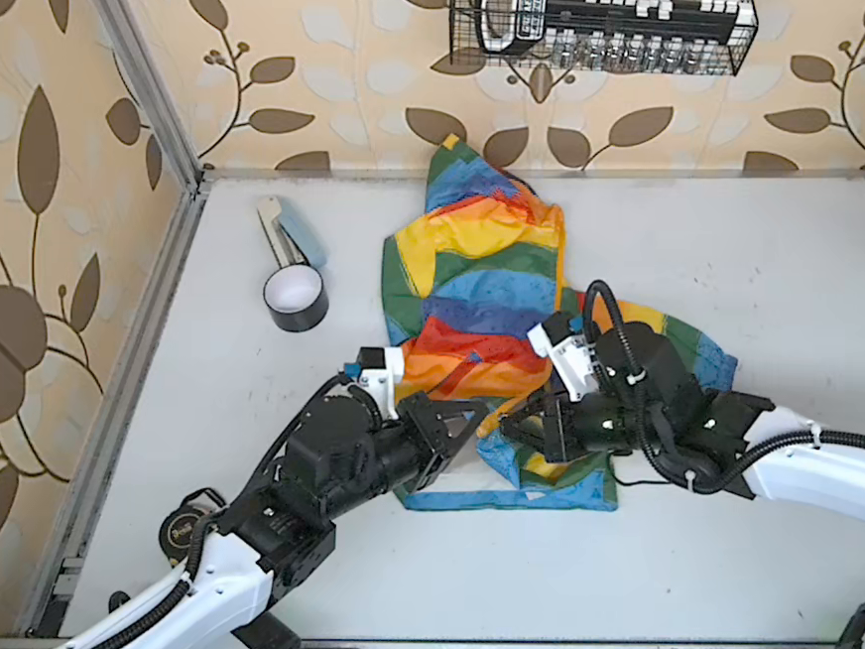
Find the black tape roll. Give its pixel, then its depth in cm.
(295, 296), 107.7 cm
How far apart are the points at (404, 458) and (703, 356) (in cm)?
48.3
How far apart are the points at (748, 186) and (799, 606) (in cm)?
66.6
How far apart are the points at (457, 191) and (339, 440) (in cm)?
56.0
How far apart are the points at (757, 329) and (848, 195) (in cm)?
34.6
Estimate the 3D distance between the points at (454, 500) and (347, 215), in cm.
50.5
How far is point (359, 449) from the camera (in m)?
0.626
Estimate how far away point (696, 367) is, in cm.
98.5
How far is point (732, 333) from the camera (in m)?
1.033
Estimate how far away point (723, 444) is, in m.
0.601
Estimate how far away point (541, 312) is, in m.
1.032
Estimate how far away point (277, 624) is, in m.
0.685
